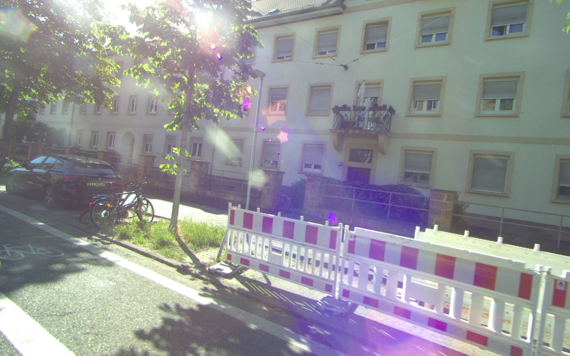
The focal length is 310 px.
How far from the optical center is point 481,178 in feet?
40.7

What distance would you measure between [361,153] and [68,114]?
30182mm

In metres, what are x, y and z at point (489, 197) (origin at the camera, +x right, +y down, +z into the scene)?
(8.08, 0.75, 12.08)

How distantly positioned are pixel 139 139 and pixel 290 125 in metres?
14.0

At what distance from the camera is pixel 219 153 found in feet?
66.4

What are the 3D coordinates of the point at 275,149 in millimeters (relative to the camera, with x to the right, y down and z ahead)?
(-523, -1598, 18054)

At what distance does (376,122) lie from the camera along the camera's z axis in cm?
1397

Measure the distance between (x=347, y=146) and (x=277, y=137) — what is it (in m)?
4.36

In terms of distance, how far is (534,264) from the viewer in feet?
12.9

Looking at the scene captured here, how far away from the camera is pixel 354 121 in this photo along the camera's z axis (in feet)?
48.9

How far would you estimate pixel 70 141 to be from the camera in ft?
102

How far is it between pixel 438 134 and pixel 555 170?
4.19m

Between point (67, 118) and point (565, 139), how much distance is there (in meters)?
38.3

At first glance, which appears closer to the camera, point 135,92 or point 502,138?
point 502,138

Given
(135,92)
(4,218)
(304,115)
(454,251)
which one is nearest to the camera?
(454,251)

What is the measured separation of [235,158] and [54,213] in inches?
462

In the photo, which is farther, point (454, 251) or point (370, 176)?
point (370, 176)

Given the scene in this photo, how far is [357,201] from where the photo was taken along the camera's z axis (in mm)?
9324

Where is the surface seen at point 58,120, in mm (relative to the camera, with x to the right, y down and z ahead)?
(-23358, -5708, 32985)

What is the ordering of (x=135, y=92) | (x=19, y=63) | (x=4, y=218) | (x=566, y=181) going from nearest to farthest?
(x=4, y=218) → (x=566, y=181) → (x=19, y=63) → (x=135, y=92)

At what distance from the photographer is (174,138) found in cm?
2288

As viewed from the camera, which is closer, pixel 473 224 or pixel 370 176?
pixel 473 224

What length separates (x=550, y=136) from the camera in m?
11.2
